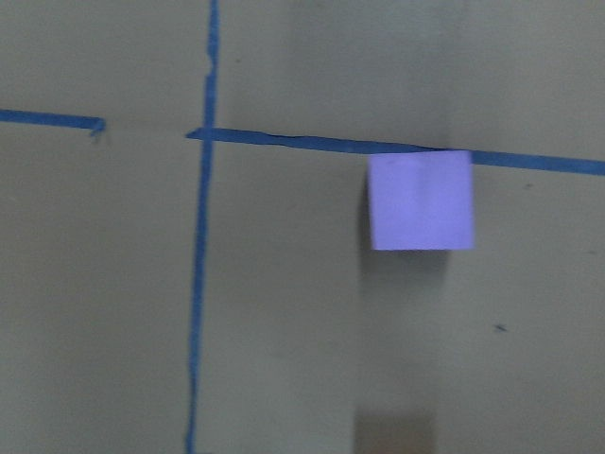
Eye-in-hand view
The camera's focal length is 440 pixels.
Can you tell how far the spot at pixel (91,205) is from the camera, in centimeters? Just the number.
36.2

Find the distance between the spot at pixel (260,24) and the camera. Answer in centimeters. Just the number.
33.0

Distance, the spot at pixel (129,152) to the spot at pixel (196,143), in centimeters? Just the number.
5.7

So how far away from us is the spot at pixel (196,143) in this picture, in centimeters? Just the number.
34.6

From where this photo was taken, how far away is the spot at pixel (233,440), in centimeters? Just the number.
36.2

What is the depth value of the spot at pixel (350,254), in centimeters? Just the number.
33.6

how far the spot at pixel (350,254) from the spot at pixel (91,205)
Answer in centimeters. Just the number.
21.7

